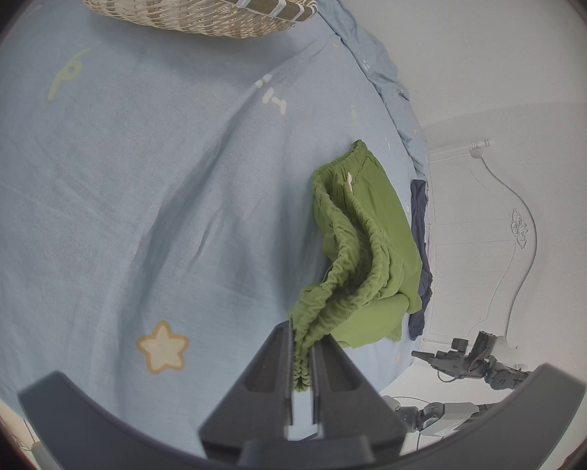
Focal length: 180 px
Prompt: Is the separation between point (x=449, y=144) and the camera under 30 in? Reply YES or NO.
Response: NO

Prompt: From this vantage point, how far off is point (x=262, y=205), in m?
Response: About 0.151 m from the camera.

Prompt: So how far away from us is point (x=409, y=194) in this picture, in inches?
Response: About 22.6 in.

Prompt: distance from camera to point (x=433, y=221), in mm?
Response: It's 911 mm away.

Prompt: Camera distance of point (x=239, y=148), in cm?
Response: It's 13.6 cm away.

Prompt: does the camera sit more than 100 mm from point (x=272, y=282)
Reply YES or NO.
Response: YES

